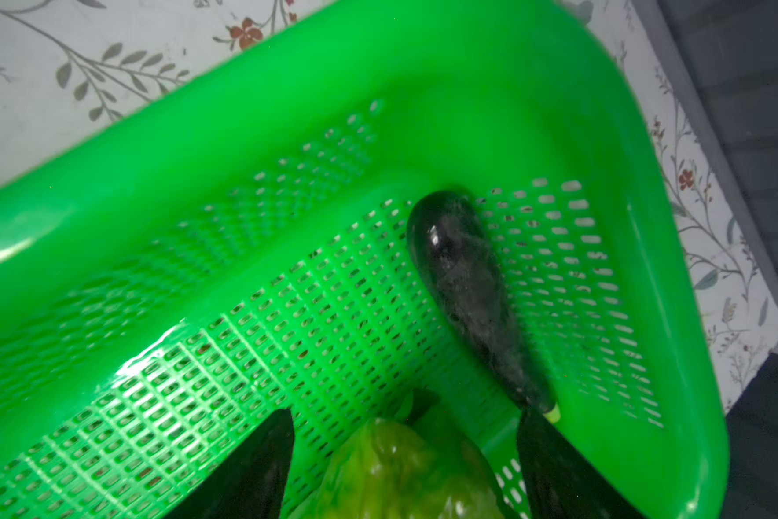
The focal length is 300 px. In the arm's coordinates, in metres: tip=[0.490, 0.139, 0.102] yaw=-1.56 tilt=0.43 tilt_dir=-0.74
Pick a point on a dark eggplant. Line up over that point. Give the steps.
Dark eggplant: pixel (453, 255)
Going straight down, the gripper lands at: (361, 326)
Offset right in the image ≈ 0.038 m
Offset up in the image ≈ 0.044 m
Image right, in the arm's axes = (cos(yaw), sin(yaw)) = (cos(-1.56), sin(-1.56)) = (0.011, -1.000)
Image up, in the arm's axes = (-sin(yaw), cos(yaw)) = (1.000, 0.011)
Move = offset right * image right + offset up * image up = 0.038 * (0.011, -1.000) + 0.044 * (1.000, 0.011) = (0.044, -0.038) m
New position = tip + move = (0.490, 0.139) + (0.044, -0.038) = (0.534, 0.101) m
Distance to move = sqrt(0.044^2 + (-0.038)^2) = 0.058 m
Already lined up (within 0.02 m)? 0.058 >= 0.02, so no
